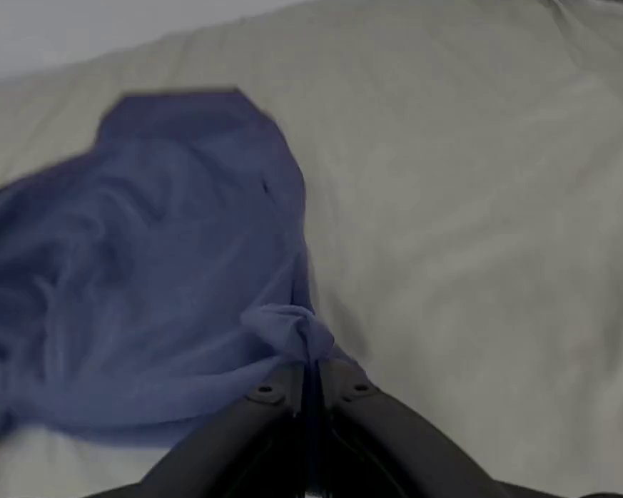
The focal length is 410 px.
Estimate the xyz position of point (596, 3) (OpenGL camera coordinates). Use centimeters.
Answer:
(57.8, 47.0, -57.6)

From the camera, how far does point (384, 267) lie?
28.4 centimetres

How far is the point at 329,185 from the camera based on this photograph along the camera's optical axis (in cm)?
35.1

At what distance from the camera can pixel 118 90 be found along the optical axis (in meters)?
0.604

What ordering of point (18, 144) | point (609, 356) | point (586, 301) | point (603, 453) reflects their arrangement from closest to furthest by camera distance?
point (603, 453), point (609, 356), point (586, 301), point (18, 144)

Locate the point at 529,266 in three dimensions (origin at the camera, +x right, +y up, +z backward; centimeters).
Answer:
(15.4, -1.6, -26.3)

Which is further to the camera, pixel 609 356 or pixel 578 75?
pixel 578 75

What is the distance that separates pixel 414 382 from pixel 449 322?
47 mm

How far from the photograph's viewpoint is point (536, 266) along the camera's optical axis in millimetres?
262

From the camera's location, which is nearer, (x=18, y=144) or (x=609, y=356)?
(x=609, y=356)

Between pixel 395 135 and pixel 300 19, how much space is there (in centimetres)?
53.7

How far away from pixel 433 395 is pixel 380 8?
2.588ft

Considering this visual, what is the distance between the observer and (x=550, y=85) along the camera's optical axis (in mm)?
417

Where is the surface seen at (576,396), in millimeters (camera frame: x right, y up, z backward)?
(151, -91, -196)

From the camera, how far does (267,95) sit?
49.3 centimetres

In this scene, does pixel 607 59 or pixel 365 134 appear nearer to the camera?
pixel 365 134

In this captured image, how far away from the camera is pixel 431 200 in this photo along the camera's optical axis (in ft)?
1.053

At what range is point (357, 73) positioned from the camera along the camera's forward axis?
502 mm

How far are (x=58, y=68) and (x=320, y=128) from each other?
93.6 cm

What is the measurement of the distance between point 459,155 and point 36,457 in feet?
1.352

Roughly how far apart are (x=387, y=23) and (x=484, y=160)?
17.82 inches

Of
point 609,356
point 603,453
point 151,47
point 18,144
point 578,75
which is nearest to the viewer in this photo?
point 603,453

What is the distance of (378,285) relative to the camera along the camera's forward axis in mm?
273
